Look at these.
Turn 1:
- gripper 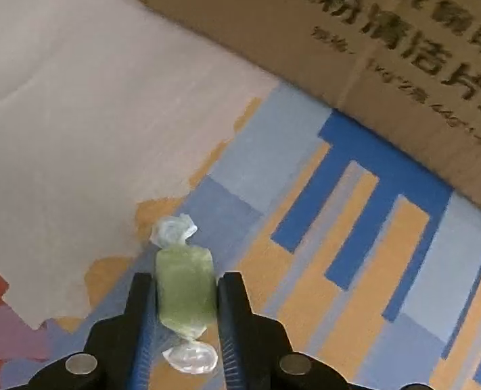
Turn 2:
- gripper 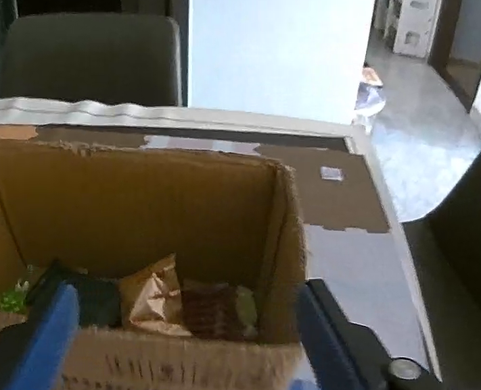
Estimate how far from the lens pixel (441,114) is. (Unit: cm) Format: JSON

{"value_cm": 244.6}

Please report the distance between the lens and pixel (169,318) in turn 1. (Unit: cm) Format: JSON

{"value_cm": 11.8}

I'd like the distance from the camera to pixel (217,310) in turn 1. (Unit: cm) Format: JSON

{"value_cm": 11.8}

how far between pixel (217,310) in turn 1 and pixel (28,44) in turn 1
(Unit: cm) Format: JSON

{"value_cm": 14.4}

